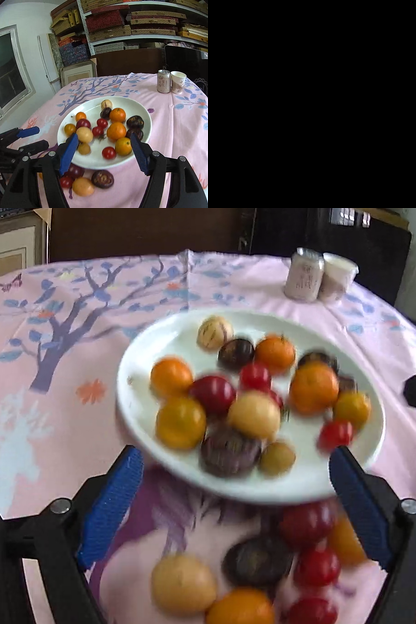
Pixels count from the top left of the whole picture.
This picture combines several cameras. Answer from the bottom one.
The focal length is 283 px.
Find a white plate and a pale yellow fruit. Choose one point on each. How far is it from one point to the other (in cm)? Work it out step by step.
White plate: pixel (143, 390), depth ≈ 24.8 cm
Pale yellow fruit: pixel (252, 416), depth ≈ 21.4 cm
Gap across the image ≈ 9.8 cm
Depth gap = 24.8 − 21.4 = 3.4 cm
Total distance = √(gap across the image² + depth gap²) = √(9.8² + 3.4²) = 10.4 cm
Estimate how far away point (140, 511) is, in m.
0.178
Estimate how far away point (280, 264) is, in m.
0.663
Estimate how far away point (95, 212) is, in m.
0.899
